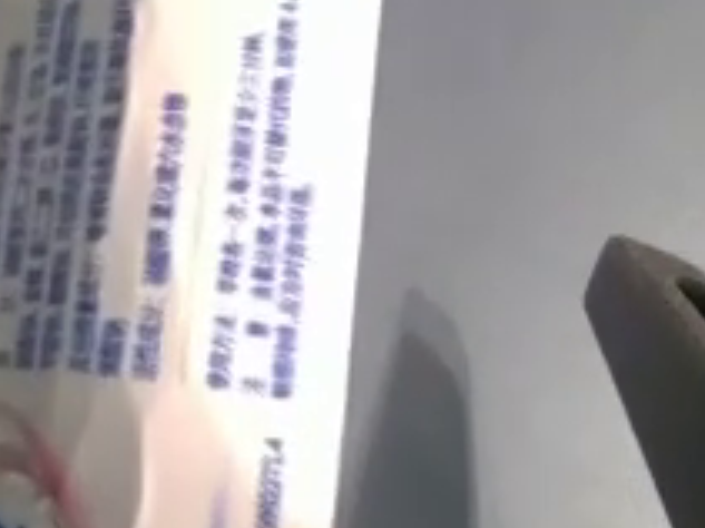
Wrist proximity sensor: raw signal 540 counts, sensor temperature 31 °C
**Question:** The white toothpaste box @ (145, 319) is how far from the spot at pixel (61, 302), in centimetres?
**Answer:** Somewhere around 0.8 cm.

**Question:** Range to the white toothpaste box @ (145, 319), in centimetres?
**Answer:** Roughly 9.6 cm.

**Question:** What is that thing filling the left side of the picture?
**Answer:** It looks like a white and pale pink toothpaste package with Chinese text printed in bluish purple.

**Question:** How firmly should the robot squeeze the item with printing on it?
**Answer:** Gently, to avoid crushing it.

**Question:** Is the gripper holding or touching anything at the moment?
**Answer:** No, the gripper finger in view isn't touching anything.

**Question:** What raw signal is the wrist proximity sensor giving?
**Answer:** The wrist proximity sensor's raw signal is 540 counts.

